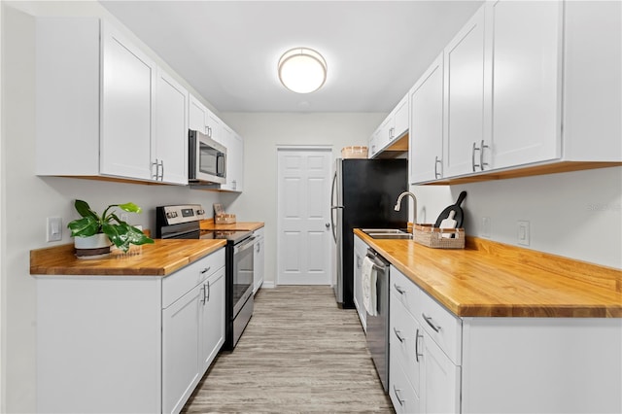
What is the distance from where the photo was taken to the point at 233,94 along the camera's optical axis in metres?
3.90

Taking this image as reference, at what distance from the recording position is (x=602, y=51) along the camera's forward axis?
1020mm

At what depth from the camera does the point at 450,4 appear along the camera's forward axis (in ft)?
6.82

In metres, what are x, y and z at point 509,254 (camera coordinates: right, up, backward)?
(1.11, -0.26, -1.77)

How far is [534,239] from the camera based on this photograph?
1.60 metres

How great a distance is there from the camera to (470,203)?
2301 millimetres

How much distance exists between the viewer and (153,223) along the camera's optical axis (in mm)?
2730

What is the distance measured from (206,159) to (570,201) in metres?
2.63

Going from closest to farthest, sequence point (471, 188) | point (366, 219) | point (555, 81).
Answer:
point (555, 81)
point (471, 188)
point (366, 219)

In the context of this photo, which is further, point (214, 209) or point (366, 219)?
point (214, 209)

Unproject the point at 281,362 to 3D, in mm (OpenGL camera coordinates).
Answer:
(-228, -1191, -2436)

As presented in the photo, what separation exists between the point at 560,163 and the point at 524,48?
0.45 metres

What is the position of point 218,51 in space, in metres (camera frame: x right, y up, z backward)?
(-0.81, 1.36, -2.78)

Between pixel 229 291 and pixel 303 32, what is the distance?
7.00 ft

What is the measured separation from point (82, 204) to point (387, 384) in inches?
80.4

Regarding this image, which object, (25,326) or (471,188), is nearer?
(25,326)

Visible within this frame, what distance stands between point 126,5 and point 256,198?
9.51 ft

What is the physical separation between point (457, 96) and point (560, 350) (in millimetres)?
1278

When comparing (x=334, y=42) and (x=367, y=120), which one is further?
(x=367, y=120)

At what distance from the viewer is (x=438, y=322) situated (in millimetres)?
1141

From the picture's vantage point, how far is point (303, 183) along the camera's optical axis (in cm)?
479

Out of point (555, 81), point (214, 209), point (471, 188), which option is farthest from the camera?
point (214, 209)

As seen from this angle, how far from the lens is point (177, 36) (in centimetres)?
252
